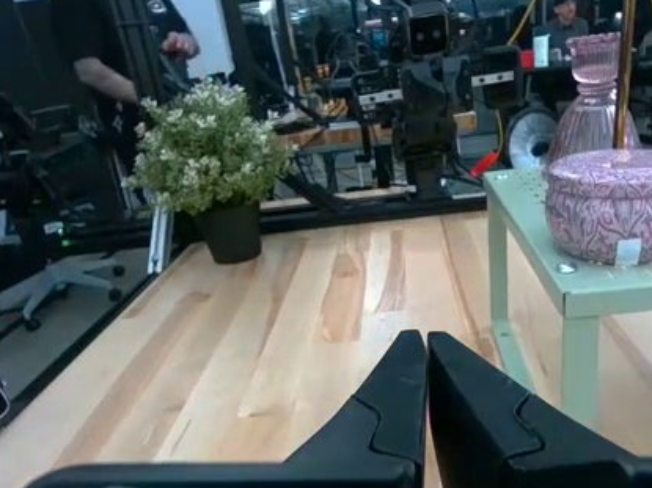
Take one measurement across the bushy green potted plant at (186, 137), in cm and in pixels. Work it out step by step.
Real span ≈ 17.5 cm
Opposite edges: (145, 101), (259, 203)
Span in the image = √((259 − 145)² + (203 − 101)²) = 153 px
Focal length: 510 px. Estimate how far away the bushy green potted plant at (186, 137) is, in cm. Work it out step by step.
Depth = focal length × real span / span in the image = 510 × 17.5 / 153 = 58.3 cm
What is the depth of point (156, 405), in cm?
39.8
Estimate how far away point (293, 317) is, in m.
0.505
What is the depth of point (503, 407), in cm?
7.2
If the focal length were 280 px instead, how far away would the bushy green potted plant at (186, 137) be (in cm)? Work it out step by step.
Depth = focal length × real span / span in the image = 280 × 17.5 / 153 = 32.0 cm
